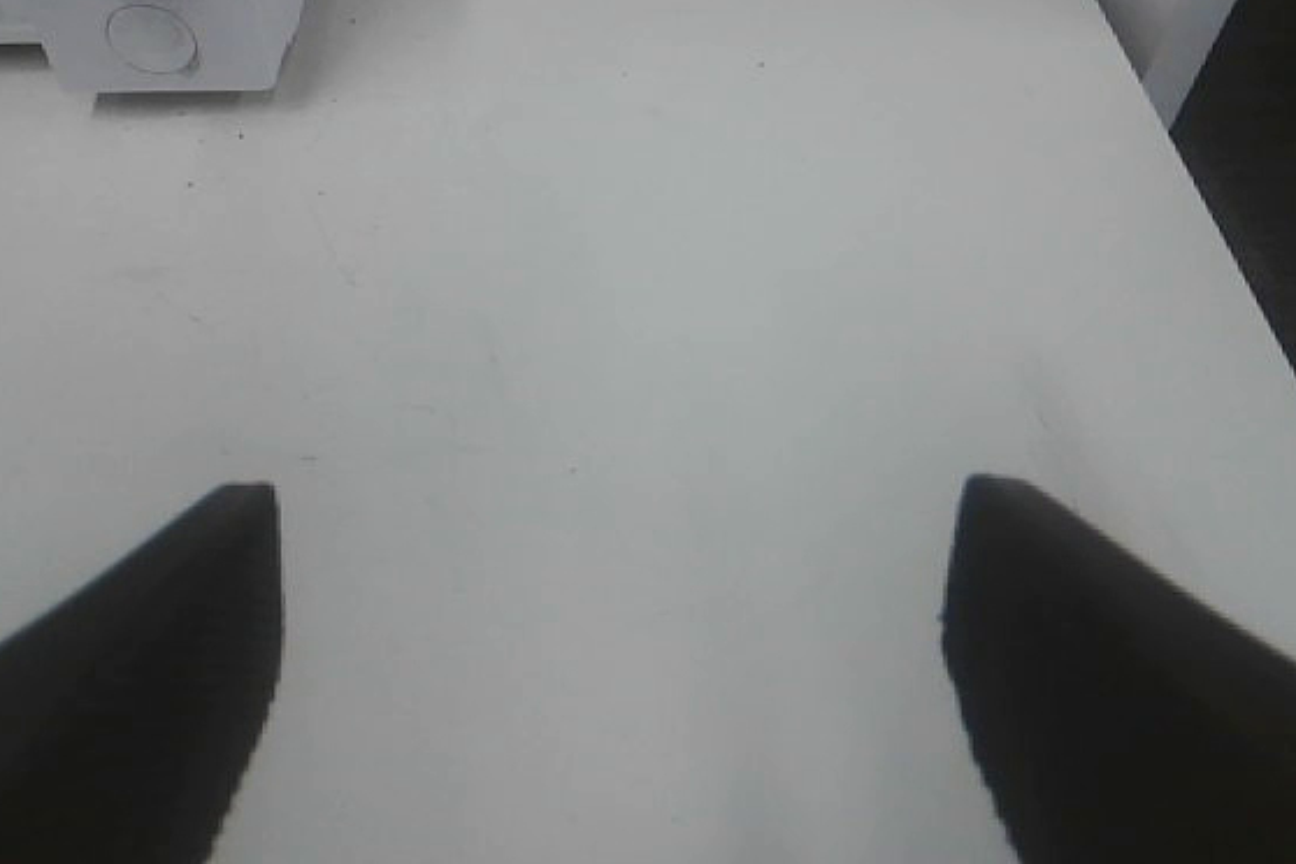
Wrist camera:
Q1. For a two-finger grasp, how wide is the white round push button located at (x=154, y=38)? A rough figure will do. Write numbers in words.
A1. Four centimetres.

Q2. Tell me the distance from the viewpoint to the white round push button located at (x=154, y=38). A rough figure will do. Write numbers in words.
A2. Forty-nine centimetres.

